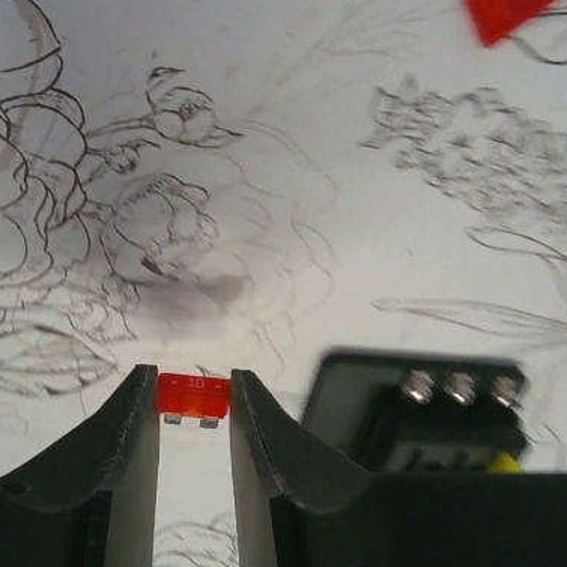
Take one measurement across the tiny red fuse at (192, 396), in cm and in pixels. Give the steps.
Physical size ≈ 1.0 cm
Endpoints: (191, 415), (195, 376)
Size in the image = √((195 - 191)² + (415 - 376)²) = 39 px
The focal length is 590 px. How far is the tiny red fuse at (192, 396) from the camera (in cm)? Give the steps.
Depth = focal length · physical size / size in the image = 590 · 1.0 / 39 = 15.1 cm
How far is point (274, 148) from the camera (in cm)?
14.4
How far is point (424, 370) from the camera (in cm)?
18.3
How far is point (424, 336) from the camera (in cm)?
18.2
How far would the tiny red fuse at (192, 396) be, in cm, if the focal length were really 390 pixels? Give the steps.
Depth = focal length · physical size / size in the image = 390 · 1.0 / 39 = 10.0 cm
